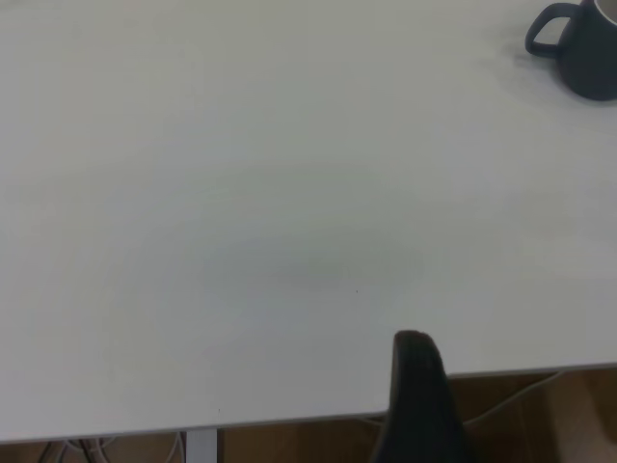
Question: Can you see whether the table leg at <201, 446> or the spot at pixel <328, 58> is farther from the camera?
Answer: the table leg at <201, 446>

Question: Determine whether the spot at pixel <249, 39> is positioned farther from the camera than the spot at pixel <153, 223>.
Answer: yes

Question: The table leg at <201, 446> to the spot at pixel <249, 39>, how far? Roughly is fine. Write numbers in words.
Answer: eighty-four centimetres

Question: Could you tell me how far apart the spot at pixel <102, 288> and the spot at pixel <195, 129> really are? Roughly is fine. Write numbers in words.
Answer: seventeen centimetres

